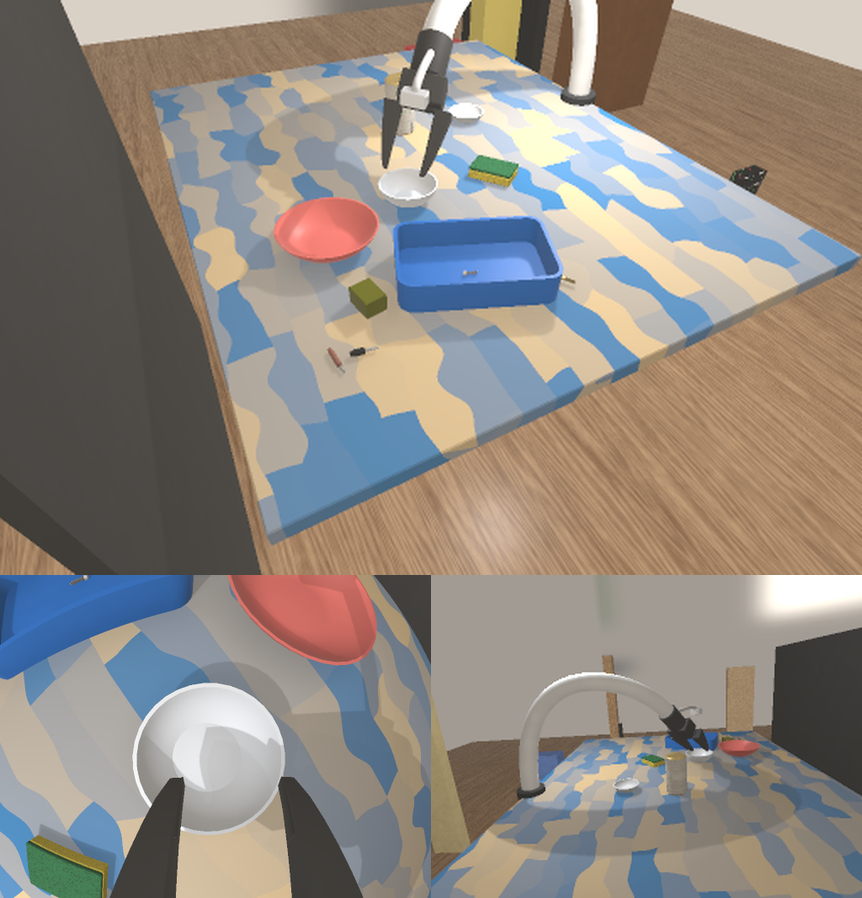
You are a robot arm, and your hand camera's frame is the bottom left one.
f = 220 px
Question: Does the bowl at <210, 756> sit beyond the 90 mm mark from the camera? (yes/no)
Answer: yes

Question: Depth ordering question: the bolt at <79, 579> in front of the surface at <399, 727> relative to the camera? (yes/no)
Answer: yes

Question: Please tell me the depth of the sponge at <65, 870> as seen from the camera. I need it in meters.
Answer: 0.149

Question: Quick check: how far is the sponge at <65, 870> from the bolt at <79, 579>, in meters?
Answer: 0.306

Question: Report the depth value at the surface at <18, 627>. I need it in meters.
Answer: 0.166

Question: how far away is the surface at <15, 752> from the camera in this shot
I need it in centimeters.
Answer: 16.8

